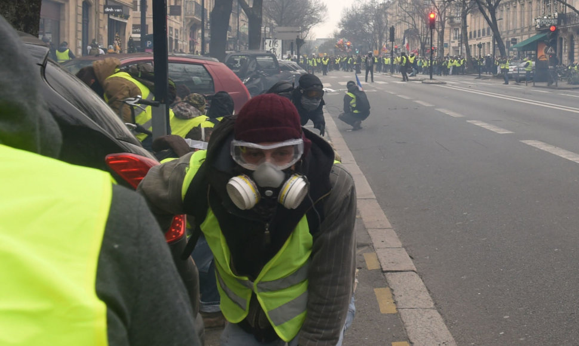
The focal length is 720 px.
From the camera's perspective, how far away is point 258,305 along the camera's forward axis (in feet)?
8.61

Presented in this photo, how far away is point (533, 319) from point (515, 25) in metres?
78.7

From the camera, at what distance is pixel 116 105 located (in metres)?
6.16

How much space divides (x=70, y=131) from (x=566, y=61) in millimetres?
67099

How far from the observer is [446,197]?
27.8 ft

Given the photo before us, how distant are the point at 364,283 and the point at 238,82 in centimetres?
497

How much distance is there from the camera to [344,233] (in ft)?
8.39

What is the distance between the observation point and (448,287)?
5.19 meters

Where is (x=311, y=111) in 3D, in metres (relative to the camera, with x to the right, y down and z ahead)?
(0.25, -0.70, 8.19)

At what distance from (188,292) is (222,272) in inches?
18.9

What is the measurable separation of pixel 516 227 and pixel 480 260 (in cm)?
124

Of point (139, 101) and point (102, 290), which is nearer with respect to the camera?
point (102, 290)

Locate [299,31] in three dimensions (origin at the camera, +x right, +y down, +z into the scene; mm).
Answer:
(500, -7202, 36812)

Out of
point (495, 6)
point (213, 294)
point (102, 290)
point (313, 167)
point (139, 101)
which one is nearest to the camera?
point (102, 290)

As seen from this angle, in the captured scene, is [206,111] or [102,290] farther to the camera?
[206,111]

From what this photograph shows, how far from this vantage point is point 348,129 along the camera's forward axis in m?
16.7

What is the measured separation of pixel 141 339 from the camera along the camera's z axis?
0.89 meters

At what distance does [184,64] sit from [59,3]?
85.8 feet

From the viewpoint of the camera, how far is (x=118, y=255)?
0.84 m

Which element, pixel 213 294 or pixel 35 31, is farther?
pixel 35 31

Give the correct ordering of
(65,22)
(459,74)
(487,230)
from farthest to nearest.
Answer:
(459,74), (65,22), (487,230)

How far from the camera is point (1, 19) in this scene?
0.92 metres

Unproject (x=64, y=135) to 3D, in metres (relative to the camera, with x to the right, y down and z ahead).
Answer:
(-0.98, -0.16, 3.15)
